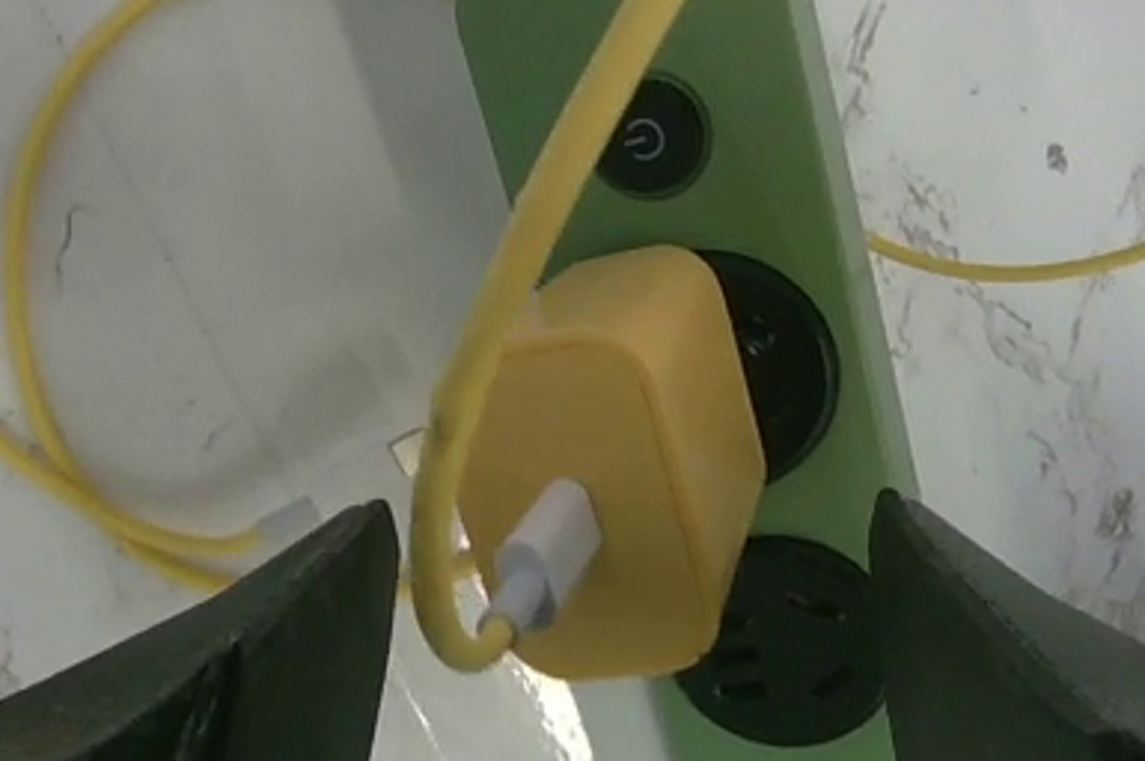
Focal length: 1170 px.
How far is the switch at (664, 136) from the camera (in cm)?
16.1
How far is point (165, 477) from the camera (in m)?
0.179
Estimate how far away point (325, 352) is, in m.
0.188
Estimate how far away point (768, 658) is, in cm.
18.0
